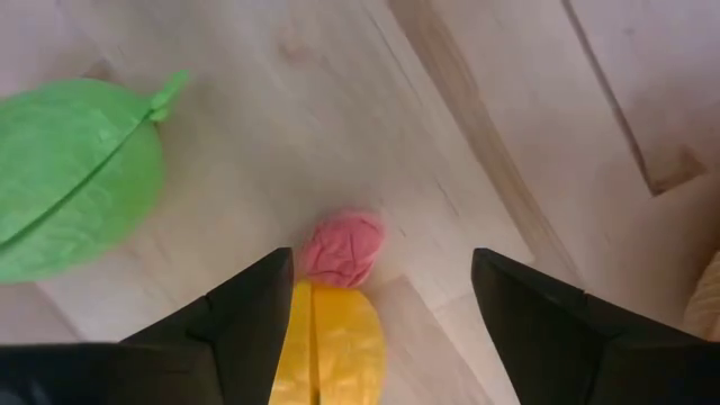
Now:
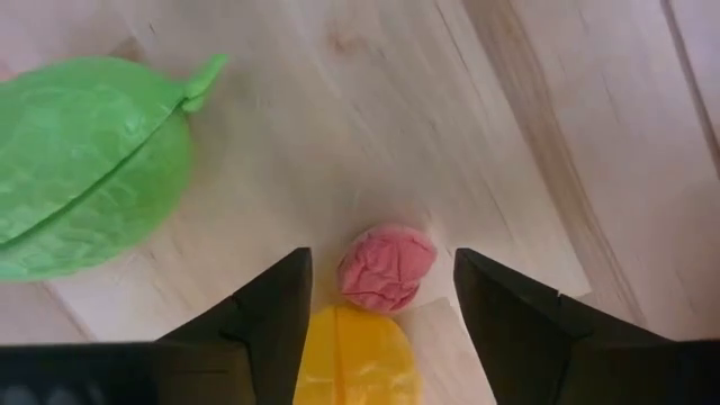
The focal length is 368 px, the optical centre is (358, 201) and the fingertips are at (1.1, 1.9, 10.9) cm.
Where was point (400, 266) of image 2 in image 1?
[353, 245]
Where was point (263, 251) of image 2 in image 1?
[235, 241]
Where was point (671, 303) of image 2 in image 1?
[603, 262]
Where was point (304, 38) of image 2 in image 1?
[255, 48]
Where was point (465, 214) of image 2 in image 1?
[413, 198]
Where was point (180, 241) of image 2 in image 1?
[158, 236]
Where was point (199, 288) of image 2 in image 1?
[179, 279]
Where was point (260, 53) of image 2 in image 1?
[218, 65]
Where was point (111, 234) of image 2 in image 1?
[93, 232]
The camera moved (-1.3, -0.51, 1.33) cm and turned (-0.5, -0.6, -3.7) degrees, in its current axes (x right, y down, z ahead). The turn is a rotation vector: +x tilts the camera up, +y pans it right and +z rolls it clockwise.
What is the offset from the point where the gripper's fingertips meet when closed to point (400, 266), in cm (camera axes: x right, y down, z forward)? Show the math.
In image 1: (353, 245)
Lens distortion: small
Without the rotation = (353, 245) rotated by (0.5, 0.6, 3.7) degrees = (354, 241)
Disparity in x = 354 - 400 = -46 px
Pixels from centre = 354 - 358 = -4 px
Depth = (focal length * move right - pixels from centre * move ahead) / disparity = (368 * (-1.3) - (-4) * 1.33) / (-46) = (-478.4 - (-5.32)) / (-46) = -473.08 / (-46) = 10.3 cm
Right of the camera = (x - centre x) * depth / focal length = (400 - 358) * 10.3 / 368 = 1.2 cm
Down from the camera = (y - centre y) * depth / focal length = (266 - 201) * 10.3 / 368 = 1.8 cm
From the fingertips = (right, down, depth) - fingertips = (1.2, 1.8, 10.3) - (1.1, 1.9, 10.9) = (0.1, -0.1, -0.6) cm
Would the fingertips close on that exact spot? yes
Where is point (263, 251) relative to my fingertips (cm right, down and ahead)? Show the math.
In image 1: (235, 241)
Lens distortion: small
Without the rotation = (235, 241) rotated by (0.5, 0.6, 3.7) degrees = (237, 230)
Disparity in x = 237 - 263 = -26 px
Pixels from centre = 237 - 358 = -121 px
Depth = (focal length * move right - pixels from centre * move ahead) / disparity = (368 * (-1.3) - (-121) * 1.33) / (-26) = (-478.4 - (-160.93)) / (-26) = -317.47 / (-26) = 12.2 cm
Right of the camera = (x - centre x) * depth / focal length = (263 - 358) * 12.2 / 368 = -3.1 cm
Down from the camera = (y - centre y) * depth / focal length = (251 - 201) * 12.2 / 368 = 1.7 cm
From the fingertips = (right, down, depth) - fingertips = (-3.1, 1.7, 12.2) - (1.1, 1.9, 10.9) = (-4.2, -0.2, 1.3) cm
Would the fingertips close on that exact spot? maybe
